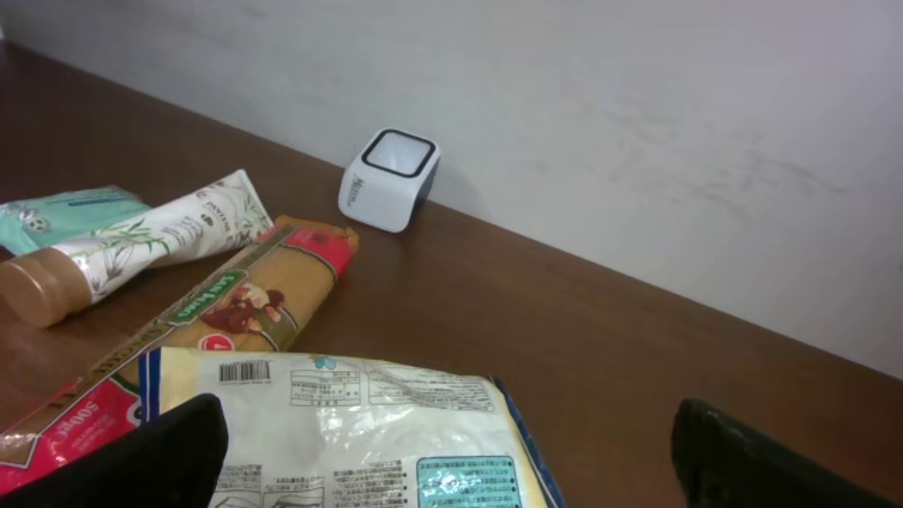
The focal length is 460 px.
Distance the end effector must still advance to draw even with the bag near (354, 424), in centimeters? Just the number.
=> 12
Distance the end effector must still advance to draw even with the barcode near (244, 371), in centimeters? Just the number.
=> 13
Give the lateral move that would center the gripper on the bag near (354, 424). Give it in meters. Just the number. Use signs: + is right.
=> -0.05
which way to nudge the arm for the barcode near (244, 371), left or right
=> left
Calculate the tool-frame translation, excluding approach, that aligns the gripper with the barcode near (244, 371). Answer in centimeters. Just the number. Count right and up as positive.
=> -11, -9
